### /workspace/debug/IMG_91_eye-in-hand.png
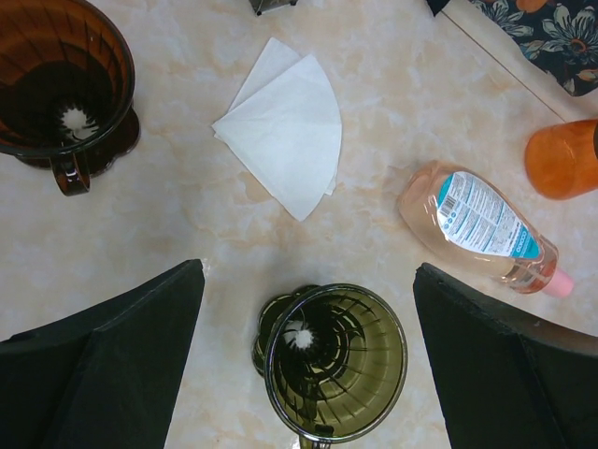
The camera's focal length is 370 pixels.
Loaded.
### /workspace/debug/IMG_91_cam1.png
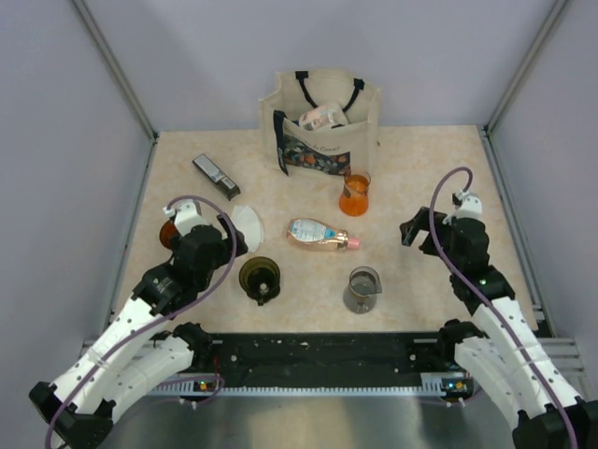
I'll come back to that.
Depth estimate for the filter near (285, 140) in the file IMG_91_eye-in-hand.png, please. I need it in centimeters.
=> About 32.6 centimetres.
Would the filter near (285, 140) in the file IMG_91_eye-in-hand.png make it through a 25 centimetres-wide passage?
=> yes
